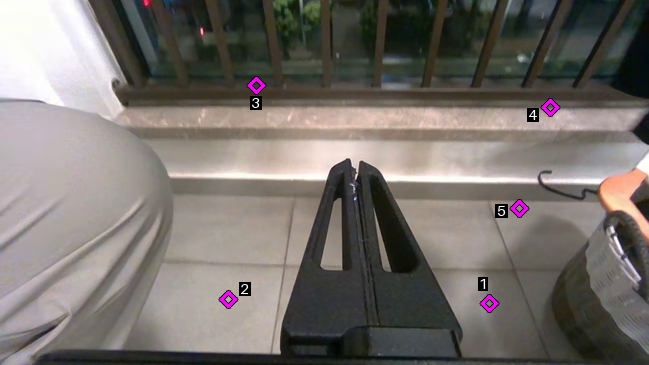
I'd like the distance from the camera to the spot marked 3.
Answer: It's 877mm away.
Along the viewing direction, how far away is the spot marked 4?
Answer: The depth is 862mm.
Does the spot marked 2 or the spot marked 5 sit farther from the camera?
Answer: Looks like the spot marked 5.
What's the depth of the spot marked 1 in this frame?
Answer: Estimated at 783mm.
